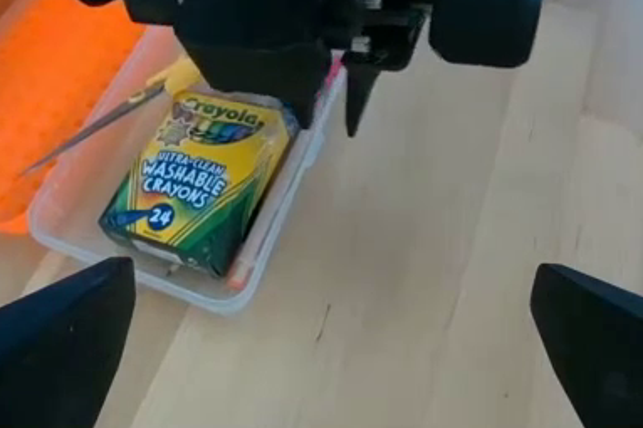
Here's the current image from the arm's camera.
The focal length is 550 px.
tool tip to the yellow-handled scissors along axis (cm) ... 28.2
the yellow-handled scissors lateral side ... left
